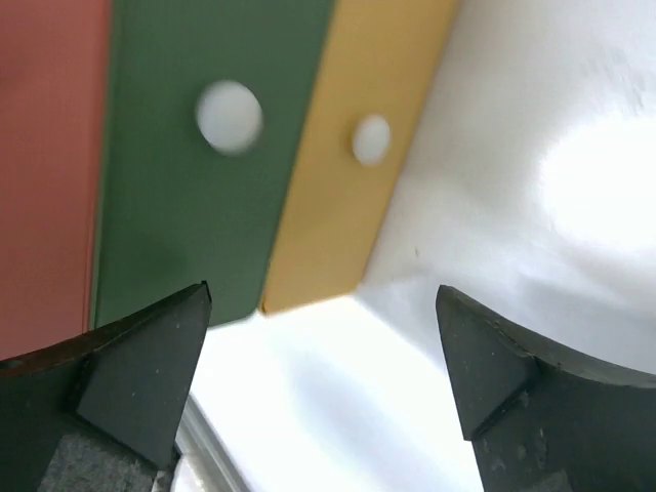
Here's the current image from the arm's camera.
does pixel (597, 137) sit further than 9 cm away from the lens
Return a boolean.
Answer: True
what's the real distance pixel (242, 152) to pixel (189, 317)
Answer: About 6.1 cm.
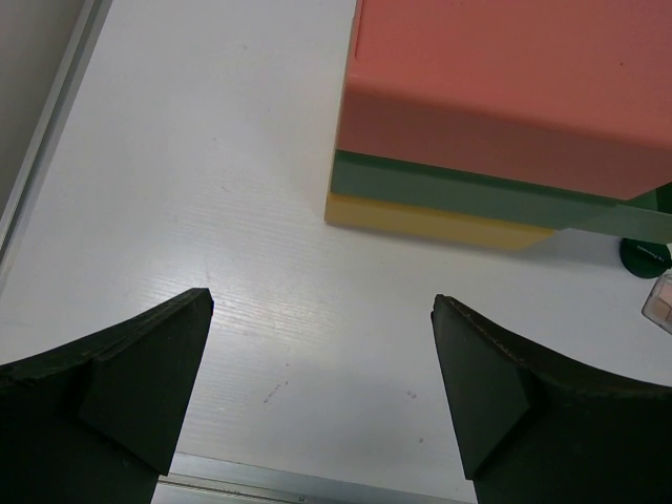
does pixel (543, 171) sit further than 33 cm away from the lens
Return a boolean.
Answer: False
what's the real distance pixel (6, 270) to pixel (543, 171)
Answer: About 45.2 cm.
